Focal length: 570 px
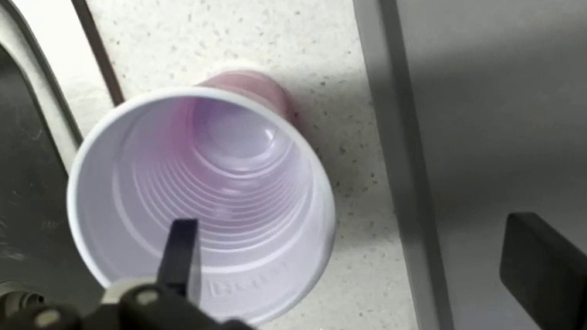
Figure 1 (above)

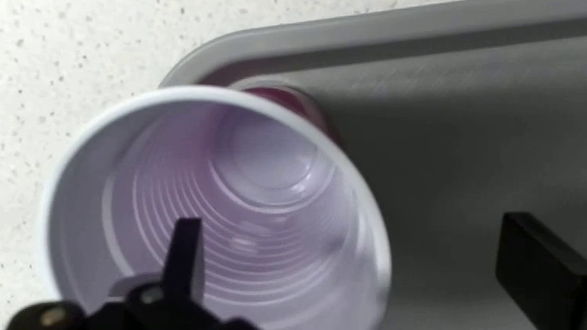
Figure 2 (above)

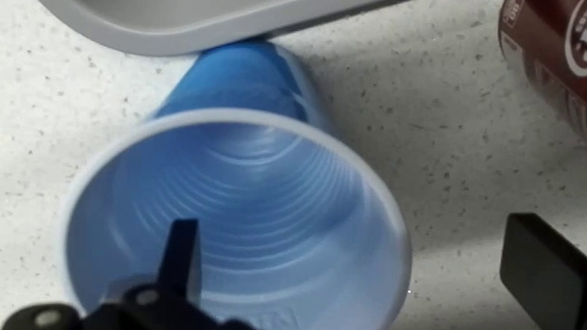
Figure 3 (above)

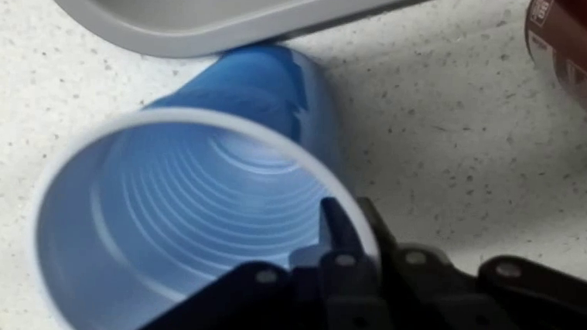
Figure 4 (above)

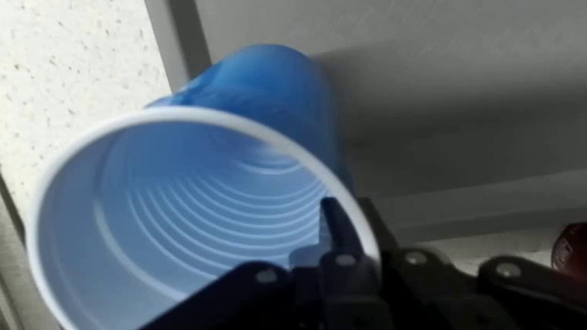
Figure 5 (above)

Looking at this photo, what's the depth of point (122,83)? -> 29.8 cm
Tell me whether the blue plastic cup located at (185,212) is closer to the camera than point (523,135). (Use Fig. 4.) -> yes
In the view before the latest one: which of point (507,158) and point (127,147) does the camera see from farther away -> point (507,158)
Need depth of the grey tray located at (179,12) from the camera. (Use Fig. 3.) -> 22.8 cm
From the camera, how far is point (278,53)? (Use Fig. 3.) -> 22.5 cm
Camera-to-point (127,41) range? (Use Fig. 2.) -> 25.1 cm
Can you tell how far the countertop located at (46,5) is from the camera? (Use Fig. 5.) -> 28.6 cm
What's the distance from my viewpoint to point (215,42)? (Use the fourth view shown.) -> 22.2 cm
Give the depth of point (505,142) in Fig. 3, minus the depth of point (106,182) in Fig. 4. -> 9.0 cm
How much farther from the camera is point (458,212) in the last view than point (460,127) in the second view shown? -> 5.6 cm
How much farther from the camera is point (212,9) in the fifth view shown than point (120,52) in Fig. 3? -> 3.6 cm
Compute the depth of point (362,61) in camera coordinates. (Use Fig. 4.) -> 23.9 cm
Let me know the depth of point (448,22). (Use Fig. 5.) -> 27.2 cm
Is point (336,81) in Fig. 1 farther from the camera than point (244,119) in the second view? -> yes
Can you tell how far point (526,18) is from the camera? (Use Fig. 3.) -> 21.0 cm
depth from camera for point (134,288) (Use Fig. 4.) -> 17.3 cm
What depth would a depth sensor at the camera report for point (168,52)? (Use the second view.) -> 25.1 cm
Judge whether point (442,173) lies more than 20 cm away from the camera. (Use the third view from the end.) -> yes
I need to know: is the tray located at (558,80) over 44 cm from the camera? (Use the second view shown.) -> no
